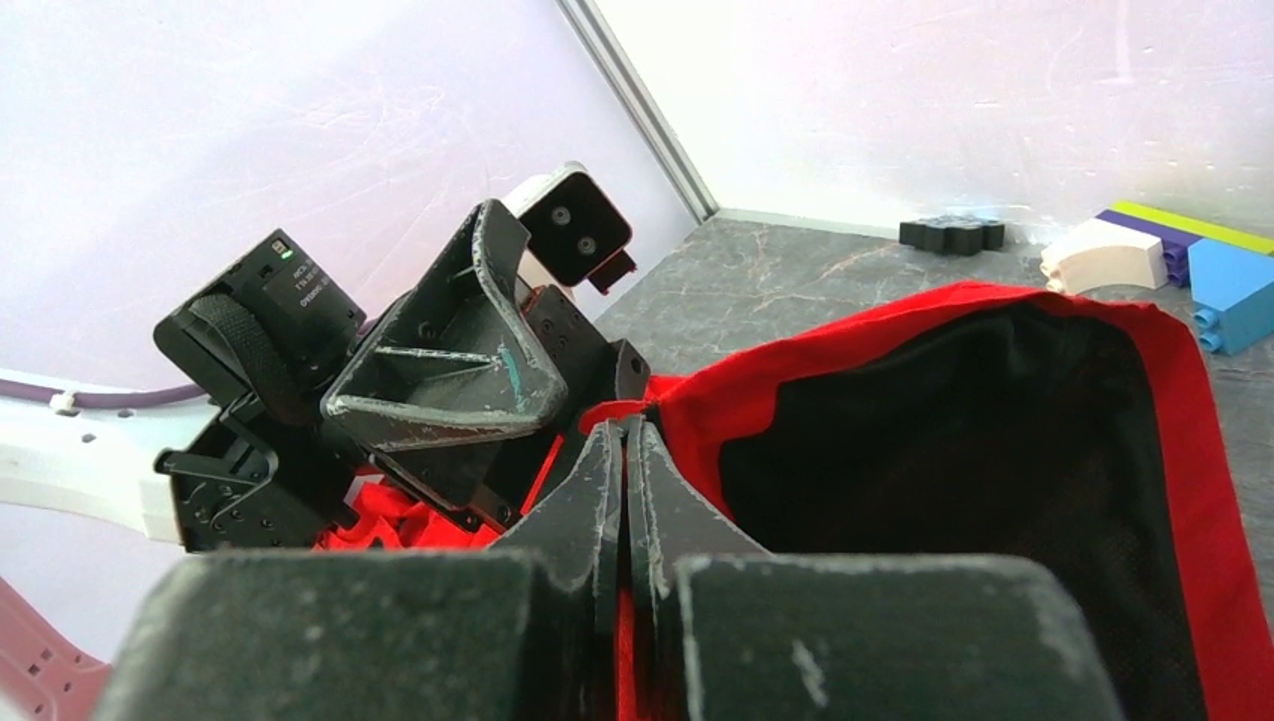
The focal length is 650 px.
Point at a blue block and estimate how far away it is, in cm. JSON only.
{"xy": [1232, 271], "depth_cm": 32.2}
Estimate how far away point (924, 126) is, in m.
0.494
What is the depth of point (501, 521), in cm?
24.1
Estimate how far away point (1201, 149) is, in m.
0.352
